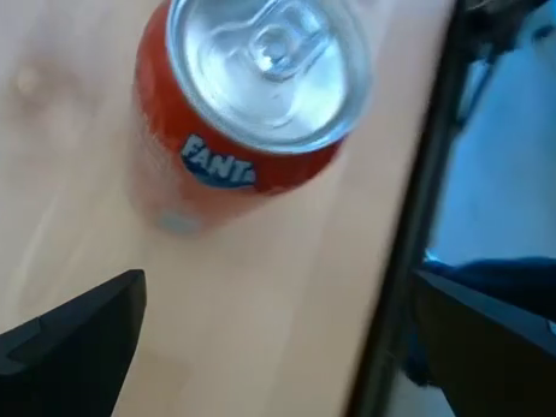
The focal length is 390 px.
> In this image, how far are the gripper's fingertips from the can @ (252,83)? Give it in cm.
5.8
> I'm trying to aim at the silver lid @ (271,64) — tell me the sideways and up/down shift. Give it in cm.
0.0 to the left; 5.9 up
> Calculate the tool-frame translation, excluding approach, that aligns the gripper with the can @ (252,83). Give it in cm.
0.6 to the left; 5.3 up
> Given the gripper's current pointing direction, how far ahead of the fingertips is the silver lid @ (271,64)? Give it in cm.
2.7
